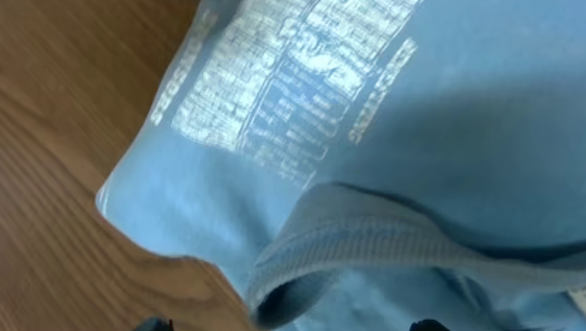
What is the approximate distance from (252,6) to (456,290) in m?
0.106

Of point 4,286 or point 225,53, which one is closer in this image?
point 225,53

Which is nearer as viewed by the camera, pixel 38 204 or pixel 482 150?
pixel 482 150

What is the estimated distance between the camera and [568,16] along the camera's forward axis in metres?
0.127

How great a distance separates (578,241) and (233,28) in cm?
11.5

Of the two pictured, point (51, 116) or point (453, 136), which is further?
point (51, 116)

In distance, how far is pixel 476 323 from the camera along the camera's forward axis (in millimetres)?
132

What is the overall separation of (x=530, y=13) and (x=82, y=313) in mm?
259

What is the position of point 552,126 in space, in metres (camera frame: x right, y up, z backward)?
(0.068, 0.010, -0.121)

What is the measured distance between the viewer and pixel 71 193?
0.875ft

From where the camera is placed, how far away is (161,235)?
0.538 ft

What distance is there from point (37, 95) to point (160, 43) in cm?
10.1

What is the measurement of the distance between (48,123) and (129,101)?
0.067 meters

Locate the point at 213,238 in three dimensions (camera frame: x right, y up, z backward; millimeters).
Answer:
(-27, -25, -156)

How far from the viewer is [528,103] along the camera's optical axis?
122 millimetres

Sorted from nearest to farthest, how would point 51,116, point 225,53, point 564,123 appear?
point 564,123 < point 225,53 < point 51,116

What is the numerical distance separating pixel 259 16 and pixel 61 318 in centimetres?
22.3

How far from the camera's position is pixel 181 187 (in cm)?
15.4

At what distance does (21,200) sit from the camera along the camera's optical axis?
0.287 metres

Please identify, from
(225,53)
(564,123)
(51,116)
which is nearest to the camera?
(564,123)

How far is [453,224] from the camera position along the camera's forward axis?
127 mm

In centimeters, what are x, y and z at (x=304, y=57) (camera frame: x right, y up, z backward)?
(0.3, 3.1, -13.3)

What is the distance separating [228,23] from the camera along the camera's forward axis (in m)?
0.146
